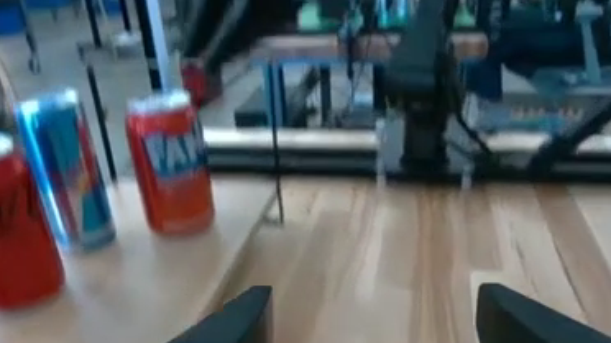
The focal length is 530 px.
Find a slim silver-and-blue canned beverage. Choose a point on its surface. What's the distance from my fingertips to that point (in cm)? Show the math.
Where the fingertips would meet: at (381, 311), depth ≈ 11.0 cm
Slim silver-and-blue canned beverage: at (53, 122), depth ≈ 43.3 cm
Forward = object depth - fingertip depth = 43.3 - 11.0 = 32.3 cm
Right of the fingertips ≈ -23.8 cm
Down from the fingertips ≈ -9.7 cm
Total distance = √(forward² + right² + down²) = √(32.3² + (-23.8)² + (-9.7)²) = 41.3 cm
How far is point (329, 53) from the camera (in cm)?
165.0
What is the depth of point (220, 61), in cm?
40.5
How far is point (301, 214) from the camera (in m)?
0.63
